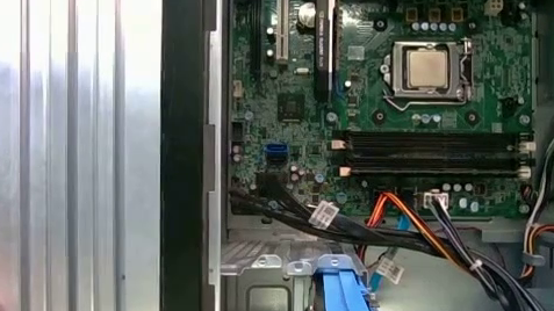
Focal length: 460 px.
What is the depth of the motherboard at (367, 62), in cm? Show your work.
Physical size: about 24.6 cm
Edge pixels: (231, 62), (532, 64)
Size in pixels = sqrt((532 - 231)^2 + (64 - 62)^2) = 301 px
Depth = focal length * physical size / size in pixels = 460 * 24.6 / 301 = 37.6 cm
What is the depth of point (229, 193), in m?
0.357
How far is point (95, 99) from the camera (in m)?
0.384
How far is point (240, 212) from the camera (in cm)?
36.8
